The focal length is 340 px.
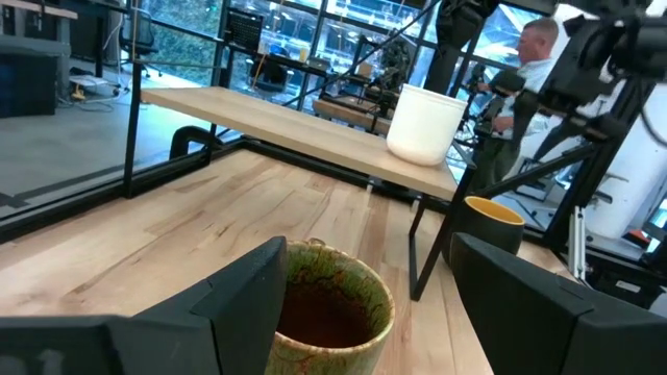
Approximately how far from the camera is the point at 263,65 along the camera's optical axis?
3457mm

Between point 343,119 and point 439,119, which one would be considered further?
point 343,119

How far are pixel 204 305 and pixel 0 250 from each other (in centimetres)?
37.9

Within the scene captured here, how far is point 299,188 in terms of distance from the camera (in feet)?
2.156

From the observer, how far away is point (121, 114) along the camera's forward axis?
10.624ft

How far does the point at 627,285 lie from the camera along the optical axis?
2.341ft

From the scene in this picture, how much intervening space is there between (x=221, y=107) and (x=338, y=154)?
0.568 ft

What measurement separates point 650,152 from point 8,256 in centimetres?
459.2

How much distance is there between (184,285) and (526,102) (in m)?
0.503

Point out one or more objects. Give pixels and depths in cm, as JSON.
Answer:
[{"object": "mug", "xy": [325, 311], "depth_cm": 25.1}]

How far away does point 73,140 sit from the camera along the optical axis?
2469 millimetres

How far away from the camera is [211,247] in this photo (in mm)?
404

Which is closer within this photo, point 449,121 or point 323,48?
point 449,121

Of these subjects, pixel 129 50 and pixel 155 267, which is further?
pixel 129 50

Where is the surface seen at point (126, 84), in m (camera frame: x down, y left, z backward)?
(-1.153, 2.291, -3.644)

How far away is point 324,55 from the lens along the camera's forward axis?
11.417ft

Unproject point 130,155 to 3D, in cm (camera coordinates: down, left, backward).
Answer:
(-4.5, 26.5, -43.2)

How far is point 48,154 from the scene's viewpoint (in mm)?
2175
